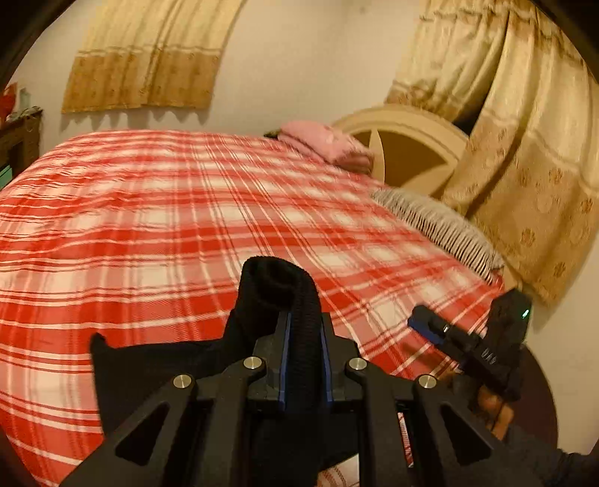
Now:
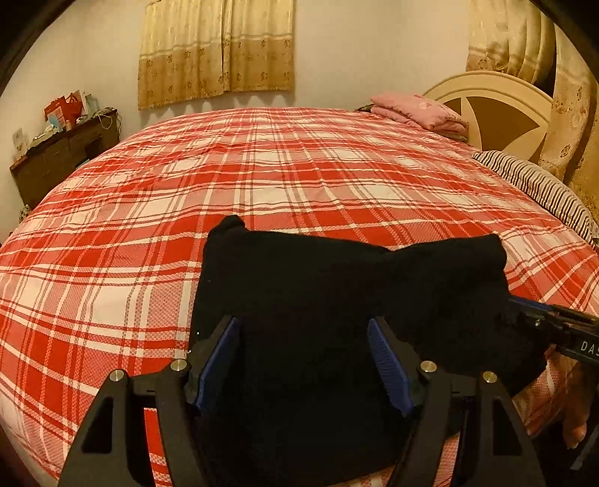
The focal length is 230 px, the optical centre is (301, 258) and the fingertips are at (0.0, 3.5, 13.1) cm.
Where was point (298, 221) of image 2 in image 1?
[176, 309]
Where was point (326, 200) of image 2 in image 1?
[202, 281]
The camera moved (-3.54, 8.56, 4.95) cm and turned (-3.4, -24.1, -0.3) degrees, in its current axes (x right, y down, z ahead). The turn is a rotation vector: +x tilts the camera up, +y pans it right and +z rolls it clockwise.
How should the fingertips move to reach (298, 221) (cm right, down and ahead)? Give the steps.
In image 1: (176, 309)
Lens distortion: too large to triangulate
Estimated depth ~ 24.1 cm
Right of the camera = (x - centre x) * depth / focal length = (298 - 301) * 24.1 / 230 = -0.3 cm
Down from the camera = (y - centre y) * depth / focal length = (221 - 258) * 24.1 / 230 = -3.9 cm
From the fingertips = (right, down, depth) - fingertips = (-0.3, -3.9, 24.1) - (0.0, 3.5, 13.1) = (-0.3, -7.4, 11.0) cm
If I closed now, would that point be between the fingertips? no
